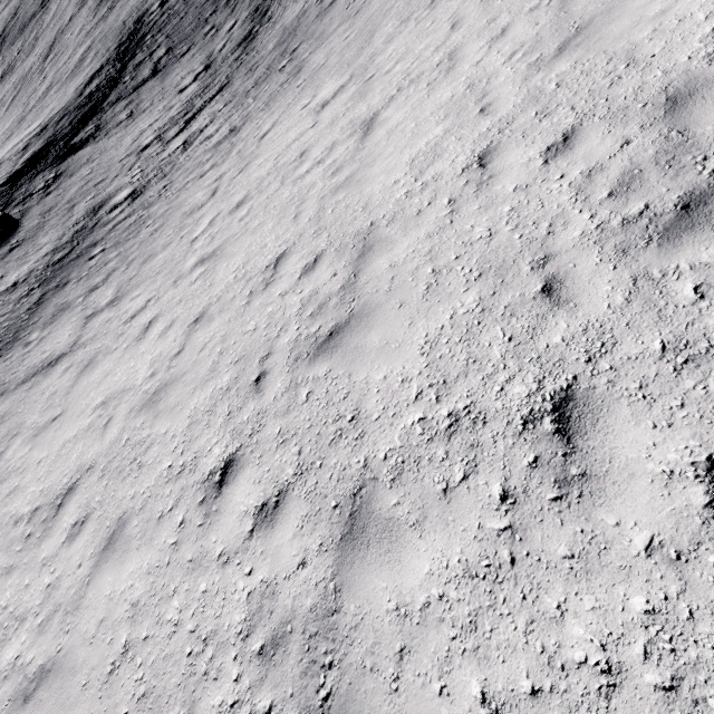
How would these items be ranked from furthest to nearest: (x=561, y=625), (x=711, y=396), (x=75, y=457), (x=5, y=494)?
(x=5, y=494)
(x=75, y=457)
(x=711, y=396)
(x=561, y=625)

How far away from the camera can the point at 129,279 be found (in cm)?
1154

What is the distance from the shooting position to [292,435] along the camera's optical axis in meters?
4.60

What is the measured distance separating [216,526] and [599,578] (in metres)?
3.98

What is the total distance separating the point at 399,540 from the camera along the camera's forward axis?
3268mm

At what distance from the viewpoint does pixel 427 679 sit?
265cm

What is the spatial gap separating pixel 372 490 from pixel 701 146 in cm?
482

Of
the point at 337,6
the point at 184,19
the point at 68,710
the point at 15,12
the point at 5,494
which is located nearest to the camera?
the point at 68,710

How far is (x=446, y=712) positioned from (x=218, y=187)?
13.7m

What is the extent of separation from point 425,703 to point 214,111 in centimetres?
2134

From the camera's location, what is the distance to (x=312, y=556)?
3.62 m

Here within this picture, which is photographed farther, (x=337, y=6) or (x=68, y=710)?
(x=337, y=6)

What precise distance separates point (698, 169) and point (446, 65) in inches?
244

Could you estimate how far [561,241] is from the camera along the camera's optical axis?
3.95 metres

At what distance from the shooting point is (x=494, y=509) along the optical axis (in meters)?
2.98

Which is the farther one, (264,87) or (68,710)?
(264,87)

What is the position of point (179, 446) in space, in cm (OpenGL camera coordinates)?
(-283, -143, -568)

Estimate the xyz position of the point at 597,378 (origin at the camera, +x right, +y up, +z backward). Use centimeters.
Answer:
(205, -19, -305)

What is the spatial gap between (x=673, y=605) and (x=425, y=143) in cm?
707

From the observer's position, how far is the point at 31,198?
22094 mm

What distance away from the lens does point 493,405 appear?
3428 millimetres

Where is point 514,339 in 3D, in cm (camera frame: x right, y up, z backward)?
(162, 18, -365)
